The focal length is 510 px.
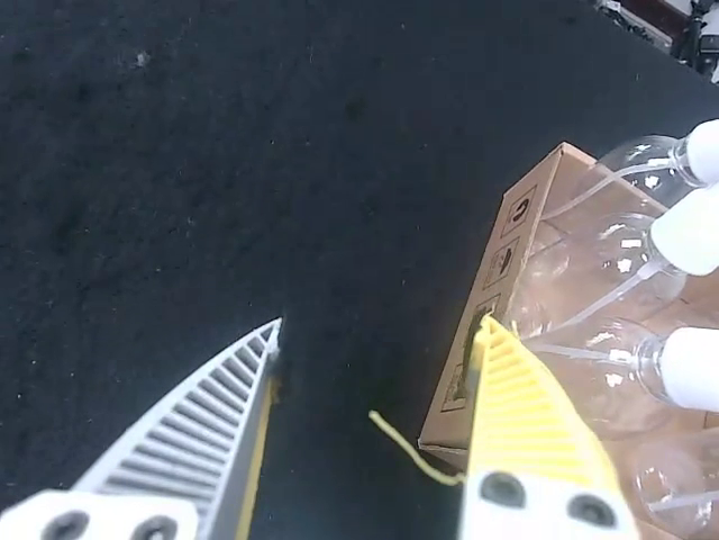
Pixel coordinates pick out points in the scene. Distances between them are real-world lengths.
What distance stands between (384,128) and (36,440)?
21.8 centimetres

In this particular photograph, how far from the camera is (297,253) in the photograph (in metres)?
0.246

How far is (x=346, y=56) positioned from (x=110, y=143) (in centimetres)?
13.9

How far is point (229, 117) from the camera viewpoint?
0.262 m

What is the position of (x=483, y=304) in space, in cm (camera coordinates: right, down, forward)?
(6.4, 1.9, 23.8)

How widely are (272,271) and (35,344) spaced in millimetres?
100

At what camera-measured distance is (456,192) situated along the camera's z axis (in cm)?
28.3

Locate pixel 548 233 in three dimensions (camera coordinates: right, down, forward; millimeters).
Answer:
(101, -15, 256)

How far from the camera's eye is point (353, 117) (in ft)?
0.926

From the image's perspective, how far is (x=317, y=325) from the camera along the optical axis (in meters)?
0.236

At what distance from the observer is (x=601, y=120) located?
33.5 centimetres

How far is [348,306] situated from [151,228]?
0.097 metres

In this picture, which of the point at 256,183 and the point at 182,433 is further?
the point at 256,183

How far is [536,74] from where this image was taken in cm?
33.4

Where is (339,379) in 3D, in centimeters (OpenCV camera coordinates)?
(-0.3, 5.3, 23.1)

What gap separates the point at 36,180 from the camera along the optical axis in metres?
0.224

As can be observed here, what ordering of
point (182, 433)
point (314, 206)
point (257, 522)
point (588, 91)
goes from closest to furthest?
point (182, 433)
point (257, 522)
point (314, 206)
point (588, 91)

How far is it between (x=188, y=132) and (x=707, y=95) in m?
0.365

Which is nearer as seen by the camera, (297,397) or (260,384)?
(260,384)

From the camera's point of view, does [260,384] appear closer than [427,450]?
Yes

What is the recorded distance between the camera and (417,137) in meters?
0.289

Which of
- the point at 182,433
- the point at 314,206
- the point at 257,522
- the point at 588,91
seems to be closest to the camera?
the point at 182,433

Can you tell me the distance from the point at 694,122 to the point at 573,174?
185 millimetres
